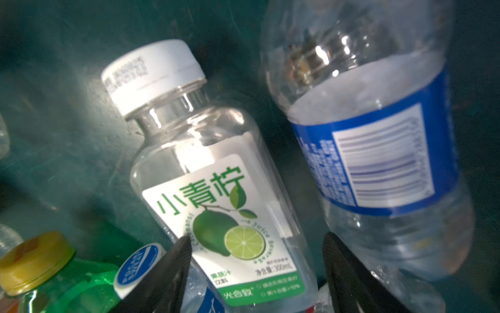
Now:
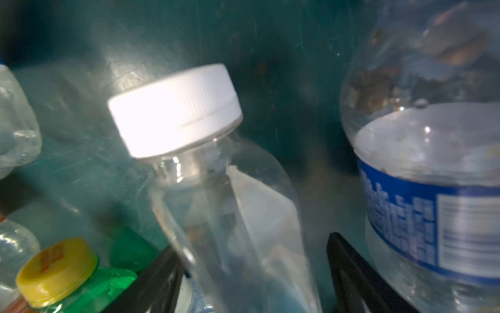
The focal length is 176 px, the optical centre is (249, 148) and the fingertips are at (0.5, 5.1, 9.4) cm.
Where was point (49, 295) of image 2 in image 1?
[22, 282]
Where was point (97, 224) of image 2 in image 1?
[75, 220]
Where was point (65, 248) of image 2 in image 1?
[40, 239]
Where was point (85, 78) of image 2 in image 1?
[45, 77]
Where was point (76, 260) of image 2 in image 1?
[49, 249]
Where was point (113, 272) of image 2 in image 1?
[94, 264]
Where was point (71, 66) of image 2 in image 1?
[31, 67]
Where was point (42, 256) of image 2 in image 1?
[18, 248]
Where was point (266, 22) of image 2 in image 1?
[199, 6]
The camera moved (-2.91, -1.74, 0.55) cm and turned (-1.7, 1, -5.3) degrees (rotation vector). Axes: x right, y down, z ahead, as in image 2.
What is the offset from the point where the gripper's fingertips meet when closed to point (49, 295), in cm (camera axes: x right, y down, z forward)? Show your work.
In image 1: (22, 282)
Lens distortion: small
With the camera's turn undone = (22, 282) rotated by (1.7, -1, 5.3) degrees = (7, 255)
Disparity in x = 7 − 49 = -42 px
Pixels from centre = 7 − 249 = -242 px
Depth = (focal length × move right − pixels from centre × move ahead) / disparity = (176 × (-2.91) − (-242) × 0.55) / (-42) = (-512.16 − (-133.1)) / (-42) = -379.06 / (-42) = 9.0 cm
Right of the camera ≈ -10.3 cm
Down from the camera ≈ 7.0 cm
Offset = (right, down, depth) − fingertips = (-10.3, 7.0, 9.0) − (0.5, 5.1, 9.4) = (-10.8, 1.9, -0.4) cm
Between the fingers? no
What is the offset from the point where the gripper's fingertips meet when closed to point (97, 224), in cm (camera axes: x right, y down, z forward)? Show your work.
In image 1: (75, 220)
Lens distortion: small
With the camera's turn undone = (75, 220) rotated by (1.7, -1, 5.3) degrees = (65, 199)
Disparity in x = 65 − 97 = -32 px
Pixels from centre = 65 − 249 = -184 px
Depth = (focal length × move right − pixels from centre × move ahead) / disparity = (176 × (-2.91) − (-184) × 0.55) / (-32) = (-512.16 − (-101.2)) / (-32) = -410.96 / (-32) = 12.8 cm
Right of the camera ≈ -11.2 cm
Down from the camera ≈ 5.2 cm
Offset = (right, down, depth) − fingertips = (-11.2, 5.2, 12.8) − (0.5, 5.1, 9.4) = (-11.7, 0.1, 3.4) cm
Between the fingers? no
